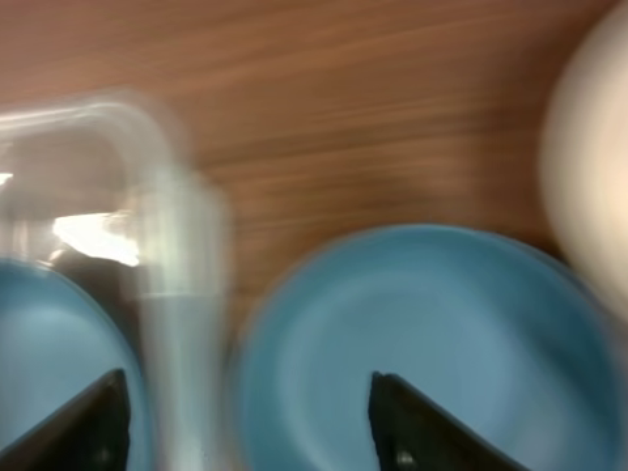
The container at <56, 185> lies ahead of the gripper tips, along the gripper axis, by 22.4 centimetres.
Compared with the fingertips, the container at <56, 185> sits off to the side by 15.1 centimetres to the left.
The straight-line distance between the gripper tips and the blue bowl at <0, 340> is 29.3 centimetres.
